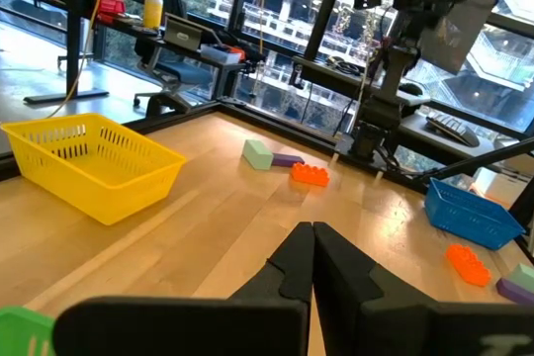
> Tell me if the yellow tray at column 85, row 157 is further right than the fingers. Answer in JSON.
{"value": false}
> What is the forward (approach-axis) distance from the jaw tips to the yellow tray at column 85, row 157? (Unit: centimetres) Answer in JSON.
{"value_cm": 30.8}
